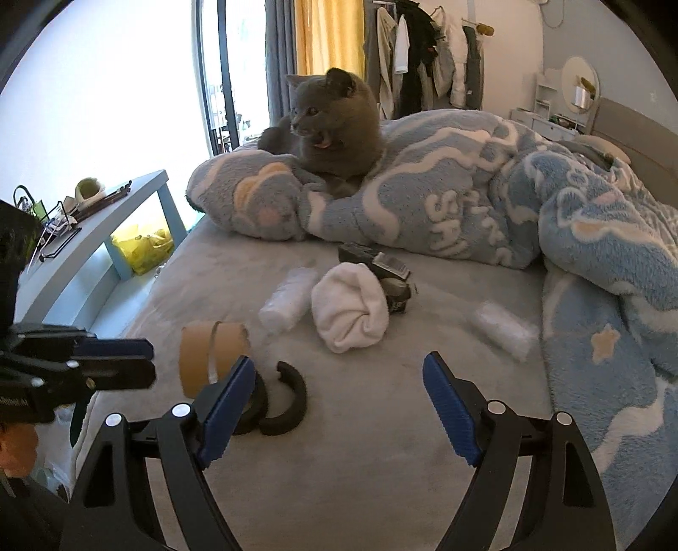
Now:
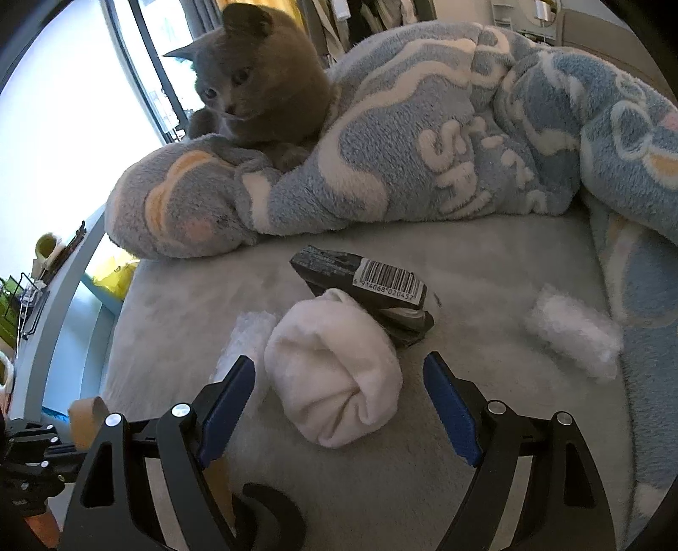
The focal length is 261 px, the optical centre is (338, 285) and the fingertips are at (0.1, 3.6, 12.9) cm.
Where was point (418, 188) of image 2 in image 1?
[419, 229]
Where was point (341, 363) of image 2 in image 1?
[361, 295]
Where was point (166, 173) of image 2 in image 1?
[259, 170]
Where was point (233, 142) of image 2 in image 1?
[303, 165]
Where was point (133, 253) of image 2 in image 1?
[207, 217]
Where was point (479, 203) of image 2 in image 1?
[458, 248]
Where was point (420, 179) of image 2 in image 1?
[421, 224]
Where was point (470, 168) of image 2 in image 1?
[457, 224]
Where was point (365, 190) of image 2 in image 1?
[387, 222]
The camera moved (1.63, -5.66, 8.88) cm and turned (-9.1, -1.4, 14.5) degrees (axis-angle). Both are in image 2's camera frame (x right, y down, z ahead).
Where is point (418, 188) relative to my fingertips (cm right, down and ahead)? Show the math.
Same point in image 1: (419, 229)
Lens distortion: too large to triangulate
Estimated depth ~ 16.4 cm
Right of the camera ~ 5.5 cm
Down from the camera ~ -6.7 cm
Offset = (right, down, depth) - fingertips = (5.5, -6.7, 16.4) - (0.1, 3.6, 12.9) = (5.4, -10.3, 3.5) cm
Between the fingers? no
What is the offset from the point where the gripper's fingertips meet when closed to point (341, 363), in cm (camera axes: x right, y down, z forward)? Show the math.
Same point in image 1: (361, 295)
Lens distortion: small
Corrected for the turn = (361, 295) rotated by (9.1, 1.4, -14.5) degrees = (364, 247)
Parallax in y = 247 - 363 = -116 px
Pixels from centre = 247 - 285 = -38 px
Depth = (focal length * move down - pixels from centre * move ahead) / parallax = (261 * (-5.66) - (-38) * 8.88) / (-116) = (-1477.26 - (-337.44)) / (-116) = -1139.82 / (-116) = 9.8 cm
Right of the camera = (x - centre x) * depth / focal length = (341 - 338) * 9.8 / 261 = 0.1 cm
Down from the camera = (y - centre y) * depth / focal length = (363 - 285) * 9.8 / 261 = 2.9 cm
Offset = (right, down, depth) - fingertips = (0.1, 2.9, 9.8) - (0.1, 3.6, 12.9) = (0.0, -0.7, -3.1) cm
Between the fingers? maybe
